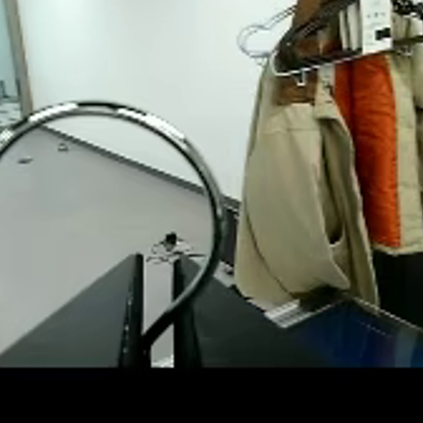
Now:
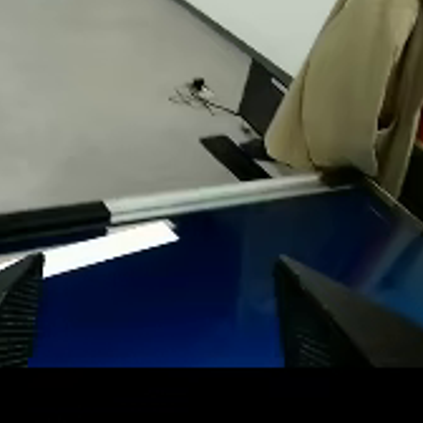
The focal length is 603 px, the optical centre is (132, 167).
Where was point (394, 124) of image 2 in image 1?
[344, 235]
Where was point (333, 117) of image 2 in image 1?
[286, 243]
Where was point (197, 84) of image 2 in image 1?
[170, 239]
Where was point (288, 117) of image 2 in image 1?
[247, 254]
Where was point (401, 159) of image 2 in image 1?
[363, 265]
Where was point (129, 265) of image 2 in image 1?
out of view
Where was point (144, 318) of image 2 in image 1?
out of view
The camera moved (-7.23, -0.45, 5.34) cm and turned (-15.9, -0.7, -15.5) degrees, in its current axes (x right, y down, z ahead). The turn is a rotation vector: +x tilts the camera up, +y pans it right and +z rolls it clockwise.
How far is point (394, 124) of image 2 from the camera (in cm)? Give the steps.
Same point in image 1: (344, 235)
Lens distortion: small
Without the rotation = (344, 235) rotated by (15.9, 0.7, 15.5) degrees = (348, 124)
Disparity in x = 348 - 394 = -46 px
Pixels from centre = 348 - 132 = 216 px
Depth = (focal length * move right - pixels from centre * move ahead) / disparity = (603 * (-7.23) - 216 * 5.34) / (-46) = (-4359.69 - 1153.44) / (-46) = -5513.13 / (-46) = 119.9 cm
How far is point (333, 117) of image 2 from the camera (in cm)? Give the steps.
Same point in image 1: (286, 243)
Lens distortion: small
Without the rotation = (286, 243) rotated by (15.9, 0.7, 15.5) degrees = (290, 116)
Disparity in x = 290 - 333 = -43 px
Pixels from centre = 290 - 132 = 158 px
Depth = (focal length * move right - pixels from centre * move ahead) / disparity = (603 * (-7.23) - 158 * 5.34) / (-43) = (-4359.69 - 843.72) / (-43) = -5203.41 / (-43) = 121.0 cm
